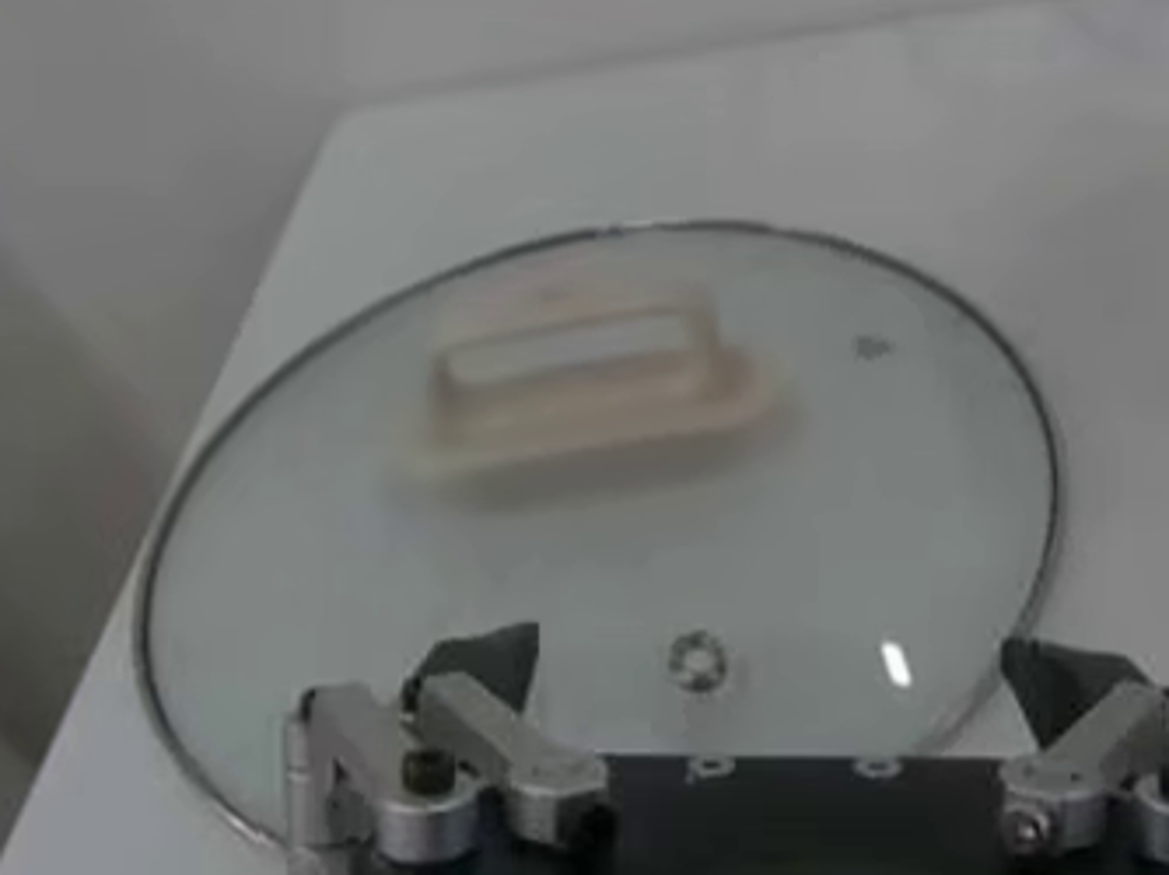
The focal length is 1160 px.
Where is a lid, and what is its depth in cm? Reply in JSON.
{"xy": [701, 495], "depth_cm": 34.8}
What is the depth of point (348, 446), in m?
0.384
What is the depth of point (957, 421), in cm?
36.1
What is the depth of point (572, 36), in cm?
60.6
